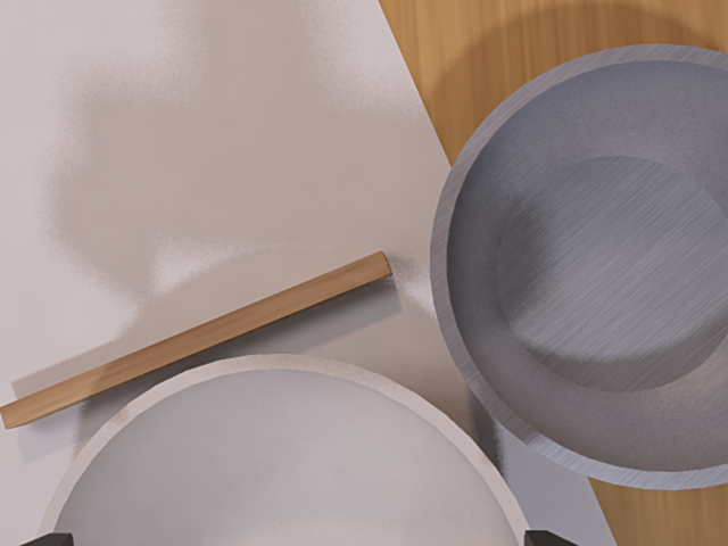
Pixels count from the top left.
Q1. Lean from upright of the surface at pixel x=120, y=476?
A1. 32 deg

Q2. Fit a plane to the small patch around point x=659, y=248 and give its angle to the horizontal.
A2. 0 deg

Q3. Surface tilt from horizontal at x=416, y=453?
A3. 44 deg

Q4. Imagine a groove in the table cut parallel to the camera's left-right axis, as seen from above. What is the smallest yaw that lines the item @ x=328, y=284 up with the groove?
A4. 22 deg

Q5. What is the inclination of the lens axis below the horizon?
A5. 82 deg

